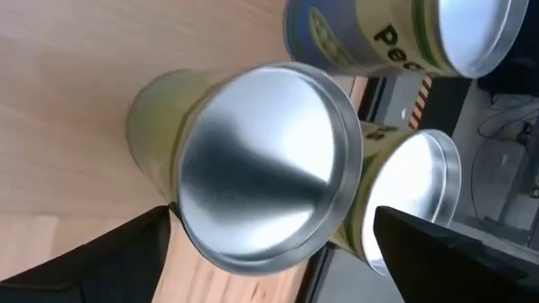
Query: Are the gripper fingertips closer than 20 cm to the can at pixel (358, 34)?
Result: Yes.
